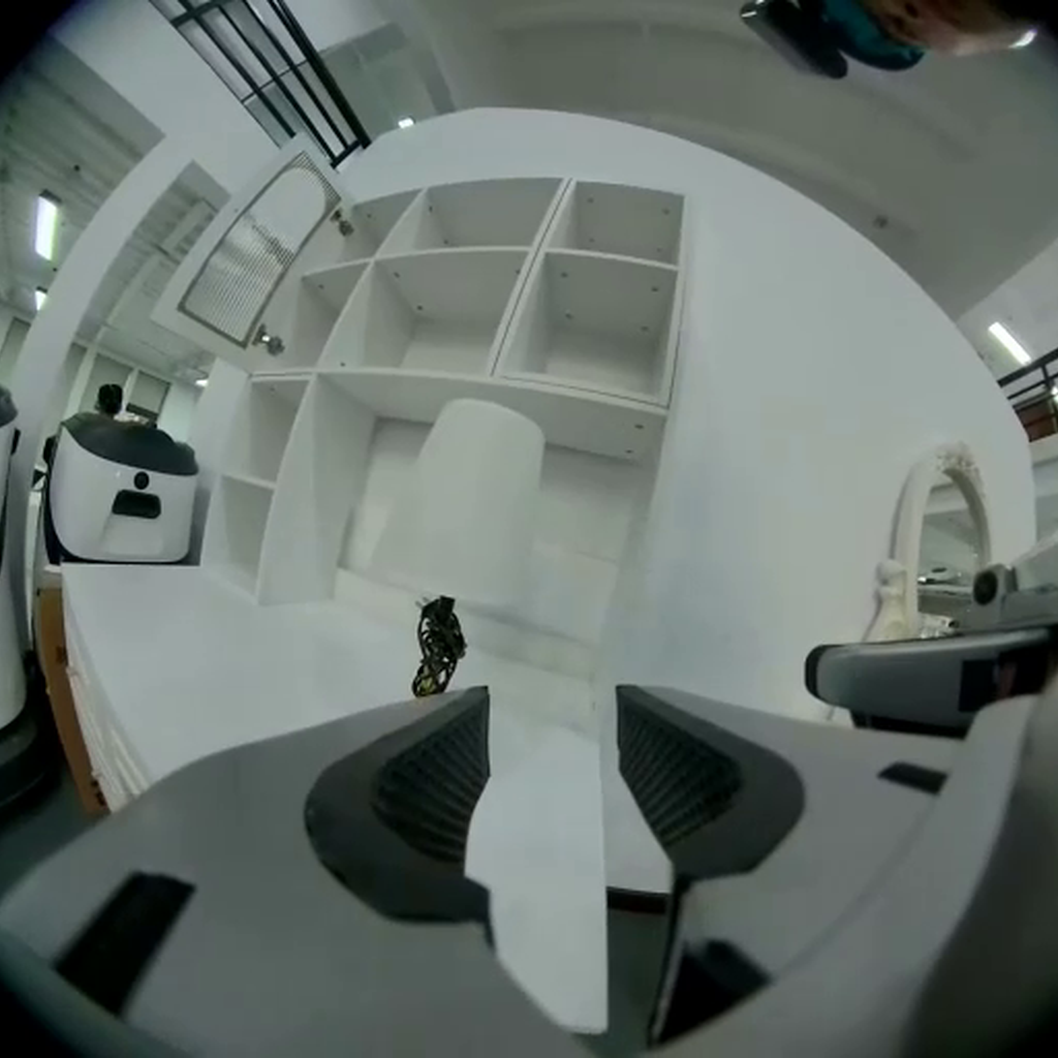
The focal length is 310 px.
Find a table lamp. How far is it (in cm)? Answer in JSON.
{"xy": [472, 496], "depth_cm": 24.8}
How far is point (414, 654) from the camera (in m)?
0.57
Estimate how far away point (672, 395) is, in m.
0.44
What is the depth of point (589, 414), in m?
0.50
